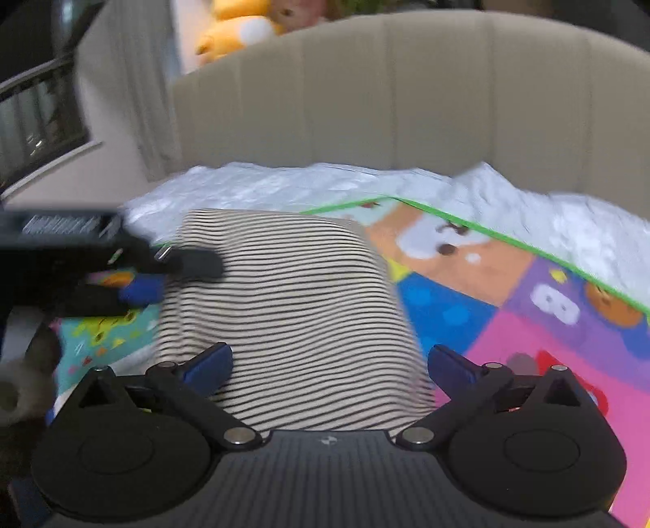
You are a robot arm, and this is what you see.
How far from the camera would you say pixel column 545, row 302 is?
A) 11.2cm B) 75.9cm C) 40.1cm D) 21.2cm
D) 21.2cm
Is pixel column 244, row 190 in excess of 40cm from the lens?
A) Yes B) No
A) Yes
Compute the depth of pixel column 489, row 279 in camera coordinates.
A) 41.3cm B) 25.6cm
B) 25.6cm
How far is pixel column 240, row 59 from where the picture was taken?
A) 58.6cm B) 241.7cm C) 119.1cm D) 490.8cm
A) 58.6cm
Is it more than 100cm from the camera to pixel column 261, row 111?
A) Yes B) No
B) No
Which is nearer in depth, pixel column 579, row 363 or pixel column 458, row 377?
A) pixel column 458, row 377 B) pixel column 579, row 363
A) pixel column 458, row 377
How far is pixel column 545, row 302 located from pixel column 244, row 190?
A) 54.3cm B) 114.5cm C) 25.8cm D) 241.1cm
A) 54.3cm
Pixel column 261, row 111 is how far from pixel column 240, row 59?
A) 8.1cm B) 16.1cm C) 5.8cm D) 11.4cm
B) 16.1cm
